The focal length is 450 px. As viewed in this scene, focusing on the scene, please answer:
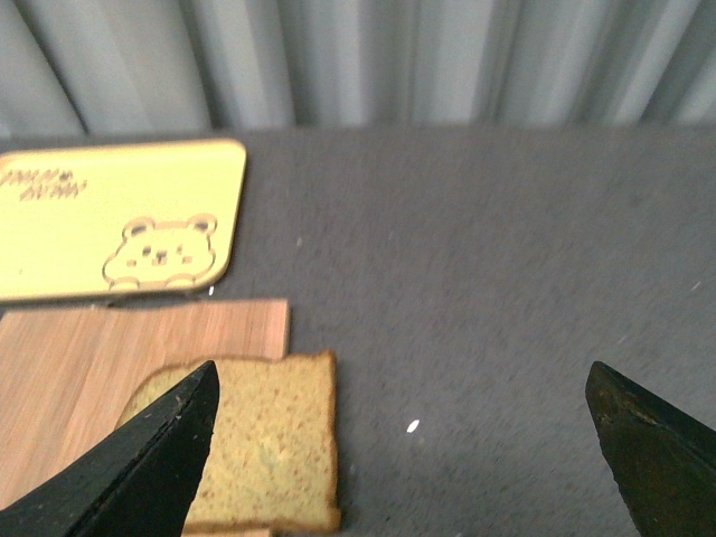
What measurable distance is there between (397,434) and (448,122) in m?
0.42

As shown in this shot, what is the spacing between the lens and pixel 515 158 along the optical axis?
52.1 centimetres

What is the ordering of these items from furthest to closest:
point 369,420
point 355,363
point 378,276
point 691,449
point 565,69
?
point 565,69
point 378,276
point 355,363
point 369,420
point 691,449

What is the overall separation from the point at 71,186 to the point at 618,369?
1.906 feet

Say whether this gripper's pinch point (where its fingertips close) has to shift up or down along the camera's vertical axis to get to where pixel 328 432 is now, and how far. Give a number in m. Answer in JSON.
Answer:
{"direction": "down", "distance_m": 0.079}

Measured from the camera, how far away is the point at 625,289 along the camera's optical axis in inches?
15.35

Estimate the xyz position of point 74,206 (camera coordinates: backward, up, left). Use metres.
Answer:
(-0.482, 0.074, 0.310)

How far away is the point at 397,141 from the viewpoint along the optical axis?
0.55 metres

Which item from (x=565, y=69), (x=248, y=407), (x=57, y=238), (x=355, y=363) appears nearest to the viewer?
(x=248, y=407)

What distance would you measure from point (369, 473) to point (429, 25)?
0.48 metres

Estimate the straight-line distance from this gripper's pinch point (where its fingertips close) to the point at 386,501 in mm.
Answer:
222

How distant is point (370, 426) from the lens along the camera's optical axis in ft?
1.04

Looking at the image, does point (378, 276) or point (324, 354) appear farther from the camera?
point (378, 276)

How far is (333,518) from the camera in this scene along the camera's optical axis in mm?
255

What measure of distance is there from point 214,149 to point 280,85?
0.381 feet

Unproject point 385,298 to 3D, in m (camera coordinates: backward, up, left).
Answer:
(-0.390, -0.021, -0.023)

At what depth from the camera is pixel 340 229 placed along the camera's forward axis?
0.45 metres

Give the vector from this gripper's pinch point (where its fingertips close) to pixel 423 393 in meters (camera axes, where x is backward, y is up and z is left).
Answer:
(-0.231, -0.066, -0.040)

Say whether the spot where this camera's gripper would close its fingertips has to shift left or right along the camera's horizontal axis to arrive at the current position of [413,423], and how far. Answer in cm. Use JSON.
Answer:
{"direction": "right", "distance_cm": 3.1}

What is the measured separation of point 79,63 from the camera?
513 millimetres

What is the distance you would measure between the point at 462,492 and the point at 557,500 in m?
0.06

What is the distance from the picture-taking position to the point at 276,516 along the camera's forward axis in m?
0.26

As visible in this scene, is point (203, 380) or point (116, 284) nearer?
point (203, 380)

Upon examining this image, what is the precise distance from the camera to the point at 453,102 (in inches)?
22.54

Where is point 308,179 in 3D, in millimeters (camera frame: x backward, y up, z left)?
(-507, 107, 57)

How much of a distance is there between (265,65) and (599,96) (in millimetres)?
435

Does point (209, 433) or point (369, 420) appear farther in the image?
point (369, 420)
